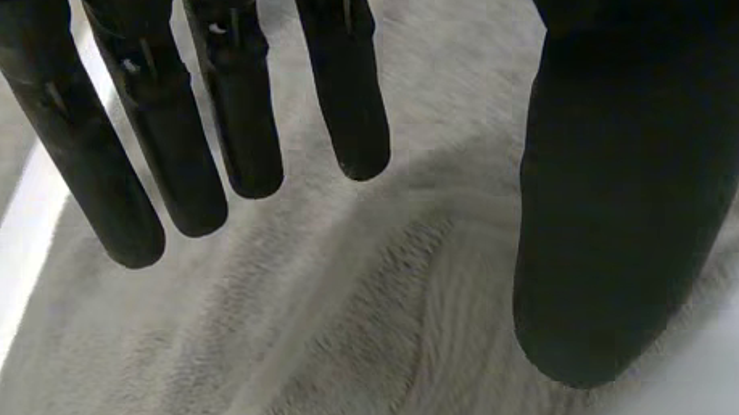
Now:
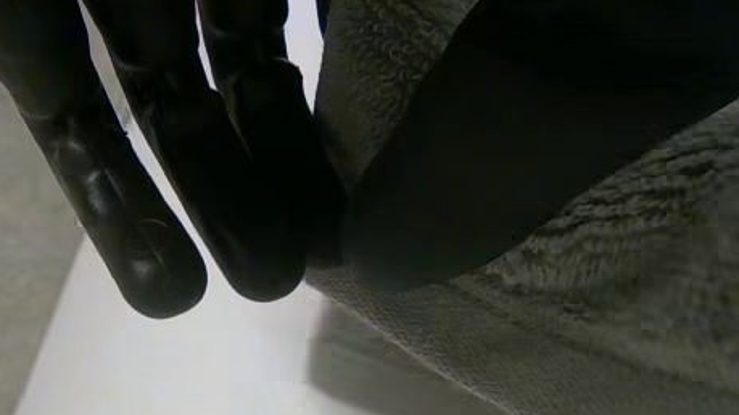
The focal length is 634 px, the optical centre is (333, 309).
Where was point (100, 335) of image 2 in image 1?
out of view
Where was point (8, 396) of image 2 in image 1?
out of view
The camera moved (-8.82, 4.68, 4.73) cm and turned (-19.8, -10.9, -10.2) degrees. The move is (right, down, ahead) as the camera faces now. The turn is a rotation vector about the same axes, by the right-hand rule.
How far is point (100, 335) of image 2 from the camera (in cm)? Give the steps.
Same point in image 1: out of view, so can't triangulate
Depth by eye ≈ 45.3 cm
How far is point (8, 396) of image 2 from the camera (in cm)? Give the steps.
Same point in image 1: out of view, so can't triangulate
Depth by eye ≈ 56.5 cm
